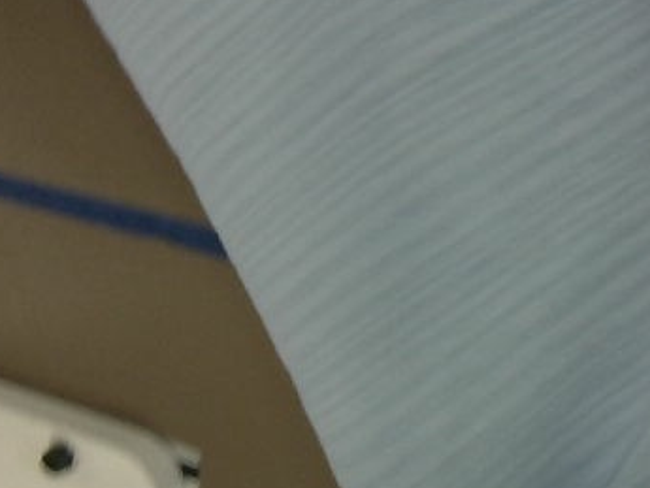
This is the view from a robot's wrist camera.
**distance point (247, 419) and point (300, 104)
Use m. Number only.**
0.115

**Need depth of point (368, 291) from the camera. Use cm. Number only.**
20.8

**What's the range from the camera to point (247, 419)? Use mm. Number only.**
289

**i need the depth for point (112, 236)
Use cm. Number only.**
29.7

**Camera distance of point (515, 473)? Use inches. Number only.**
7.0

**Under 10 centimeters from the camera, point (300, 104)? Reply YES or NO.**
NO

